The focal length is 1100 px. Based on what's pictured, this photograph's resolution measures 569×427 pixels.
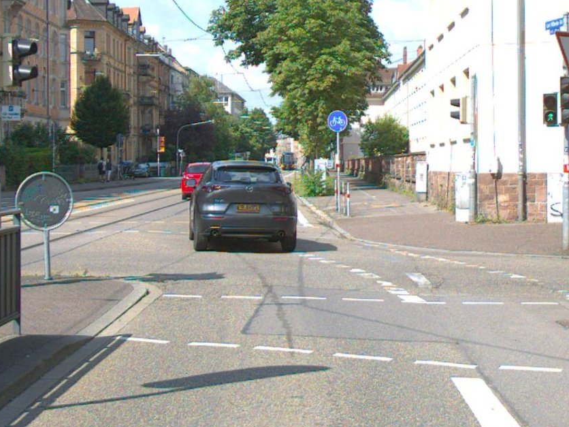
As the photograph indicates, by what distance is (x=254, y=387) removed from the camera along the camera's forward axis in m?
7.81

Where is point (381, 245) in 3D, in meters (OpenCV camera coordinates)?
(1.90, 0.60, 21.41)

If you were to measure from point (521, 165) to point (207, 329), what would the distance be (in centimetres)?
1548

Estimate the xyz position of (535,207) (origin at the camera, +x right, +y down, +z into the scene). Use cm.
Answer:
(563, -12, 2442)

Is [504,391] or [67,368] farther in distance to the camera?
[67,368]

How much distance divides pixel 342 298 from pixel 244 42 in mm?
50350

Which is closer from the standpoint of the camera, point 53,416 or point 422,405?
point 53,416

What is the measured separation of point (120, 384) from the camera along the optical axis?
782 centimetres

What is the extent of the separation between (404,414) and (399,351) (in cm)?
233

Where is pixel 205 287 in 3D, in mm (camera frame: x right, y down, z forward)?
(-958, 853, 13568)

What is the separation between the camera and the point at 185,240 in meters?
21.9

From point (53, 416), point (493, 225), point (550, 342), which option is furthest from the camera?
point (493, 225)

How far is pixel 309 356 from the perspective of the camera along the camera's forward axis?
9.03m

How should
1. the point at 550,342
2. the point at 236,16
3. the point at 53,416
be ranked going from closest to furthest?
the point at 53,416 < the point at 550,342 < the point at 236,16

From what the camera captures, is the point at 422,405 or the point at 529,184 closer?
the point at 422,405

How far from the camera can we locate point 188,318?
1118 cm

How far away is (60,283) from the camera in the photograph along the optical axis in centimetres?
1359

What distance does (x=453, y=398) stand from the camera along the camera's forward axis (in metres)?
7.59

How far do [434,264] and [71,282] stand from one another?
19.5ft

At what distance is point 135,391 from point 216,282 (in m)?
6.47

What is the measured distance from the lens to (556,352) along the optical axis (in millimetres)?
9306

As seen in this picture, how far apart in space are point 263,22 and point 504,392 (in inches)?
2183

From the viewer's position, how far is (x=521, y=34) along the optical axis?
24.2 metres
